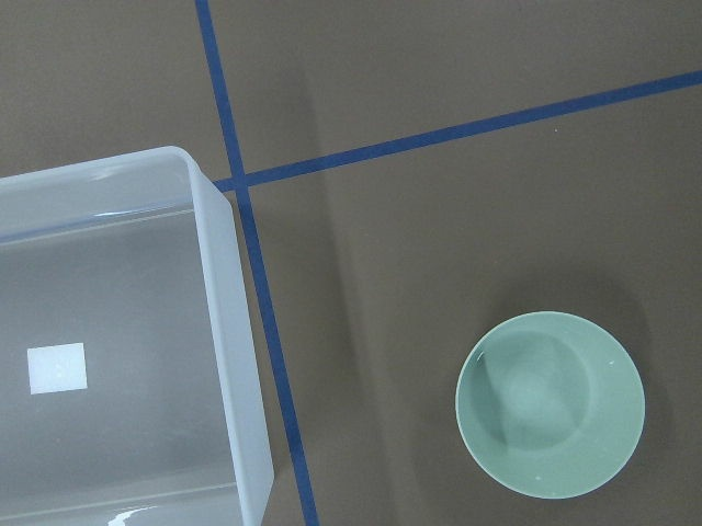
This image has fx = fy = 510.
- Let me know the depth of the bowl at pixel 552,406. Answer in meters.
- 0.365 m.
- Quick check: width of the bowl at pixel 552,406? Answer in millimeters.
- 122 mm.
